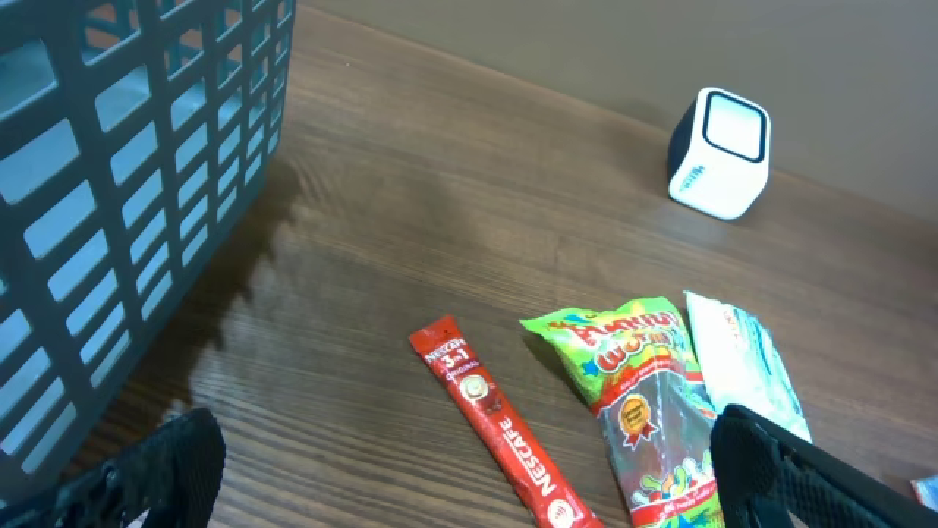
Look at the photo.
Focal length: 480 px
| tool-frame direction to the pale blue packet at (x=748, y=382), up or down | Down. |
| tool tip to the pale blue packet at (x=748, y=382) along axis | 0.194 metres. |
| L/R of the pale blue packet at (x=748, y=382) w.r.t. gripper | Right. |
